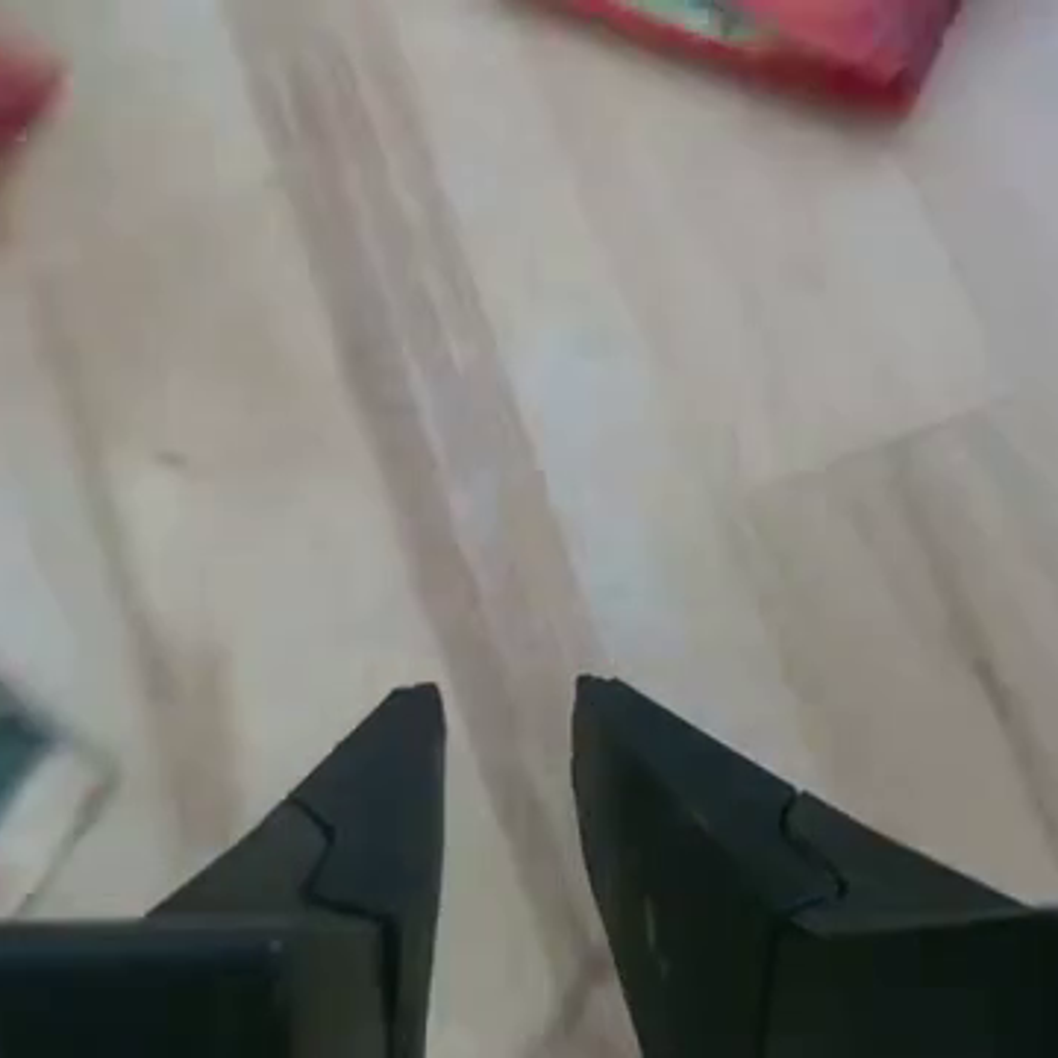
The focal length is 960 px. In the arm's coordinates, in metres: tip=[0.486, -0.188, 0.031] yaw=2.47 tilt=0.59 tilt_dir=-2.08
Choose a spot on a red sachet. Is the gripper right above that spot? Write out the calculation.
Red sachet: at (850, 48)
Spot straight below the gripper: (504, 718)
Gap right in the image: about 0.054 m
Gap up in the image: about 0.096 m
Image right, in the arm's axes = (cos(yaw), sin(yaw)) = (cos(2.47), sin(2.47)) = (-0.783, 0.622)
Image up, in the arm's axes = (-sin(yaw), cos(yaw)) = (-0.622, -0.783)
Move = gap right * image right + gap up * image up = 0.054 * (-0.783, 0.622) + 0.096 * (-0.622, -0.783) = (-0.102, -0.042) m
New position = tip + move = (0.486, -0.188) + (-0.102, -0.042) = (0.384, -0.230) m
Length of the move = sqrt((-0.102)^2 + (-0.042)^2) = 0.110 m
Lined up (within 0.02 m)? 0.110 >= 0.02, so no
